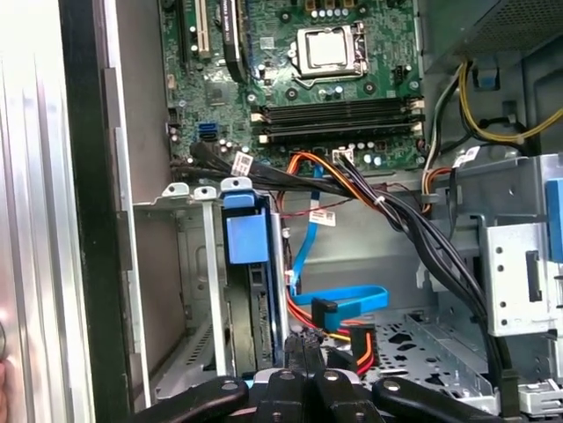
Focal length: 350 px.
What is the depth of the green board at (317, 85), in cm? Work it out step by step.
True span ≈ 24.1 cm
Edges: (166, 85), (420, 85)
Apparent span = 420 − 166 = 254 px
Depth = focal length × true span ÷ apparent span = 350 × 24.1 ÷ 254 = 33.2 cm
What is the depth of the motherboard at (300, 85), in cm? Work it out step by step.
True span ≈ 24.2 cm
Edges: (165, 85), (420, 85)
Apparent span = 420 − 165 = 255 px
Depth = focal length × true span ÷ apparent span = 350 × 24.2 ÷ 255 = 33.2 cm
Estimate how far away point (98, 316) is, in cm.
17.8
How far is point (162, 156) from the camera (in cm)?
31.0
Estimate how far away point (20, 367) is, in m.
0.36
